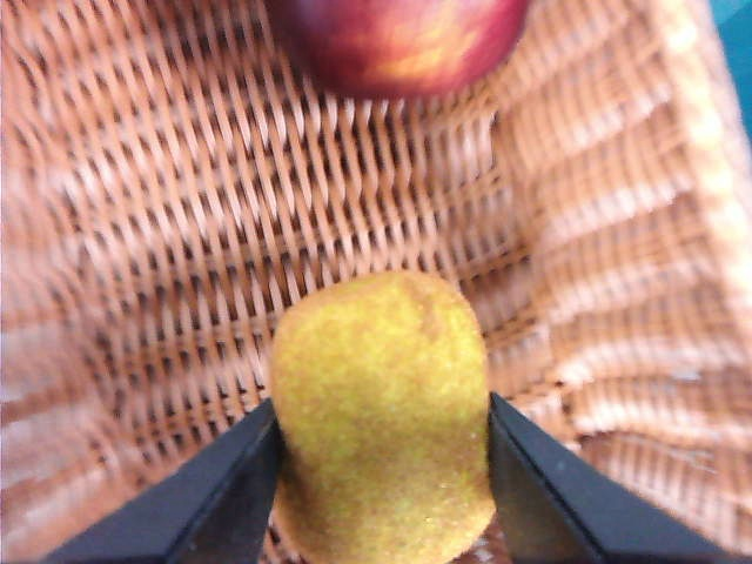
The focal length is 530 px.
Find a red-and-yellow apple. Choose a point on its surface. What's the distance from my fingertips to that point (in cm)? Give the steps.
Where the fingertips would meet: at (389, 411), depth ≈ 12.3 cm
Red-and-yellow apple: at (400, 41), depth ≈ 11.9 cm
Forward = object depth - fingertip depth = 11.9 - 12.3 = -0.4 cm
Right of the fingertips ≈ 0.2 cm
Down from the fingertips ≈ -8.3 cm
Distance = sqrt(forward^2 + right^2 + down^2) = sqrt((-0.4)^2 + 0.2^2 + (-8.3)^2) = 8.3 cm
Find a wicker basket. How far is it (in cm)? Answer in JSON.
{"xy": [153, 270], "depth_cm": 16.1}
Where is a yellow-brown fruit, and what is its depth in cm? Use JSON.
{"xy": [383, 411], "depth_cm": 10.5}
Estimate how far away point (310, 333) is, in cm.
11.2
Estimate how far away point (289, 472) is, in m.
0.112
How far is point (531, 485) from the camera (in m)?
0.090
